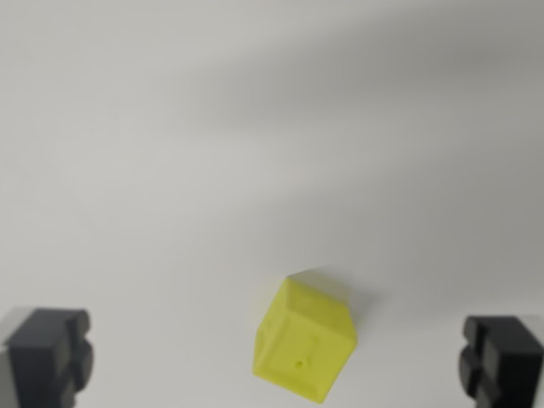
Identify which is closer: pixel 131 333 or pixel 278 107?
pixel 278 107

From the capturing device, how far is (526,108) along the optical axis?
1.087 ft

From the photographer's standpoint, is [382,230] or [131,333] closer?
[382,230]

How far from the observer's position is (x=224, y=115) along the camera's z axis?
33.5 centimetres

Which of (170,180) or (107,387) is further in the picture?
(107,387)

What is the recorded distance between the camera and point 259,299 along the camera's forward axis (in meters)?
0.372

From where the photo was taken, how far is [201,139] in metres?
0.340

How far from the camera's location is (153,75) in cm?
32.9

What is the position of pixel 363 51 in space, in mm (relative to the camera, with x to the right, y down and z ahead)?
(63, -104, 323)

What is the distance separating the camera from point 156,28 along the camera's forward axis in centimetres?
32.1

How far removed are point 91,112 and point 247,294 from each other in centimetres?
17.7

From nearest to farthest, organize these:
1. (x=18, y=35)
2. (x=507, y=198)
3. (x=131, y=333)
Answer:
(x=18, y=35)
(x=507, y=198)
(x=131, y=333)

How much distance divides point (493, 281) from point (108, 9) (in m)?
0.342

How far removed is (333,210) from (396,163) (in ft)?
0.186

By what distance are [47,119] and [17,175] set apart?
0.160 ft

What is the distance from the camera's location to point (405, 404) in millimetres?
396

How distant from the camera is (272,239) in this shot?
35.9 centimetres

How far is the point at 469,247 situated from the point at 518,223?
0.129 ft

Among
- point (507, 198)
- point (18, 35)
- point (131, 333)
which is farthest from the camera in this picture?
point (131, 333)

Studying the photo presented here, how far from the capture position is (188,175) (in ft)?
1.138

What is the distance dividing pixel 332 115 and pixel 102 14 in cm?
17.0

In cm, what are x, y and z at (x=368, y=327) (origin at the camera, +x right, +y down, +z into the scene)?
(7.7, 9.8, 37.8)

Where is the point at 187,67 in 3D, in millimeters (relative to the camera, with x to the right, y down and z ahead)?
(-58, -94, 327)
